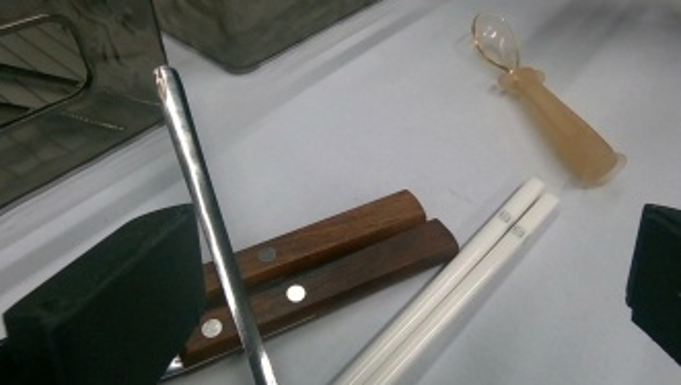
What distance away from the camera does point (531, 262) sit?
0.163m

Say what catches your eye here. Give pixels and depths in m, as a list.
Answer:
- metal spoon [217,231]: 0.148 m

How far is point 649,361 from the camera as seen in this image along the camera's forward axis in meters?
0.138

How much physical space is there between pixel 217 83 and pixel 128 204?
0.083 meters

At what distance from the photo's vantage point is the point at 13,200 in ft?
0.563

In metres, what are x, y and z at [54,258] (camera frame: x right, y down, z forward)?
(-0.097, 0.022, 0.158)

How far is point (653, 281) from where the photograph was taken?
0.238 ft

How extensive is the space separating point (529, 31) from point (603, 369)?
0.747 feet

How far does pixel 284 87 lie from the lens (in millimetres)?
230

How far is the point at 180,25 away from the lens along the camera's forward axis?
24.0 cm

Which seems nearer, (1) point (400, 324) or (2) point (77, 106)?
(1) point (400, 324)

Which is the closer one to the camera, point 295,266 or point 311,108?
point 295,266

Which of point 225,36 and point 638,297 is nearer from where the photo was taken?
point 638,297

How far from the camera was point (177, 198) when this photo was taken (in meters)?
0.178

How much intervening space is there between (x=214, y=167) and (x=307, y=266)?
66 mm

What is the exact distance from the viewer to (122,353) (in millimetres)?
65

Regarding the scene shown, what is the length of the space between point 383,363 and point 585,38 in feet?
0.871

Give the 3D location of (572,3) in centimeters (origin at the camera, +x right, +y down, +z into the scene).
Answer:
(17.6, -14.3, 32.1)
